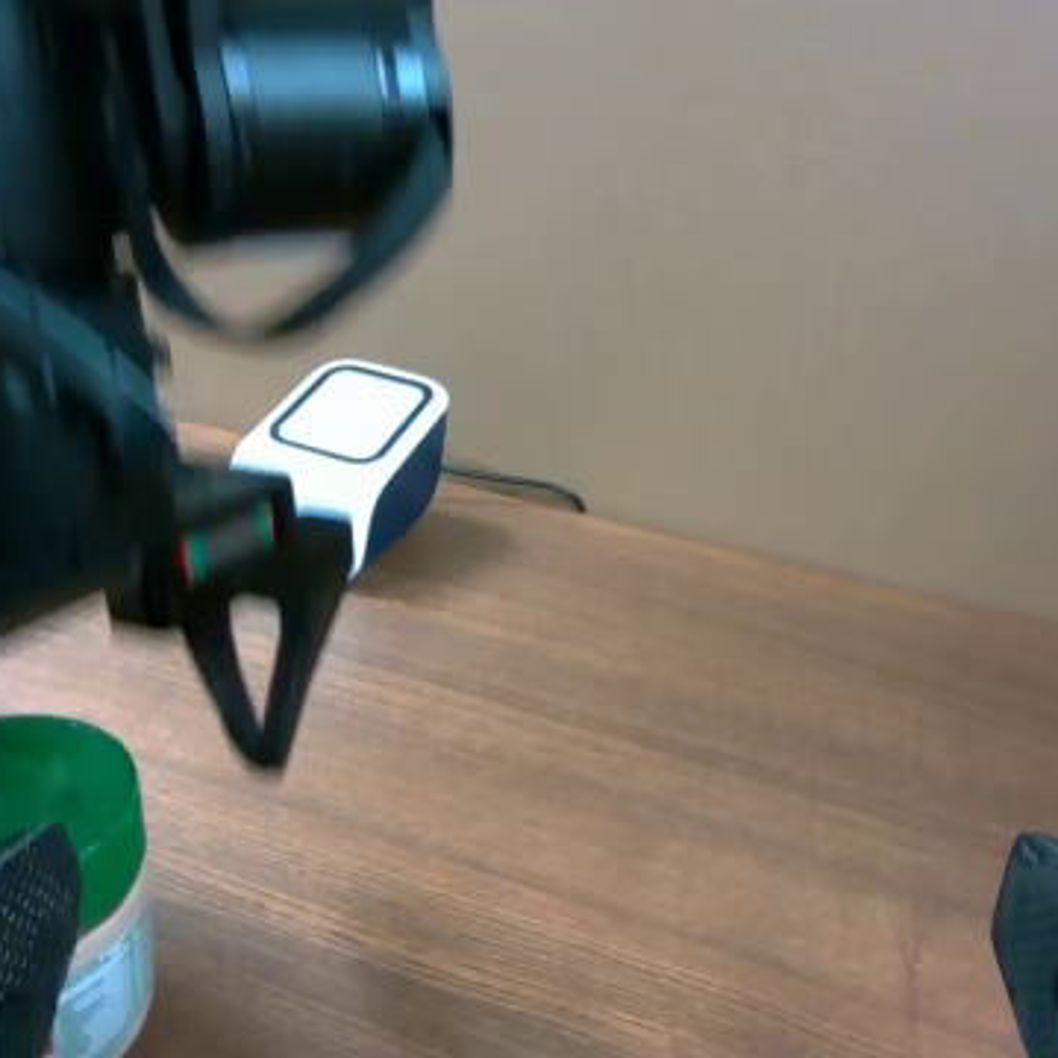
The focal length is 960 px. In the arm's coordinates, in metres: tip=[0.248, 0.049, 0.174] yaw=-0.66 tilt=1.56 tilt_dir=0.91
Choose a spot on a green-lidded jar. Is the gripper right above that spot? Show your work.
Green-lidded jar: pixel (48, 765)
Spot straight below the gripper: below the image
Error right in the image ~ -0.113 m
Error up in the image ~ 0.125 m
Image right, in the arm's axes = (cos(yaw), sin(yaw)) = (cos(-0.66), sin(-0.66)) = (0.790, -0.613)
Image up, in the arm's axes = (-sin(yaw), cos(yaw)) = (0.613, 0.790)
Move = error right * image right + error up * image up = -0.113 * (0.790, -0.613) + 0.125 * (0.613, 0.790) = (-0.013, 0.168) m
New position = tip + move = (0.248, 0.049) + (-0.013, 0.168) = (0.235, 0.217) m
Length of the move = sqrt((-0.013)**2 + 0.168**2) = 0.169 m
Lined up (within 0.02 m)? 0.169 >= 0.02, so no
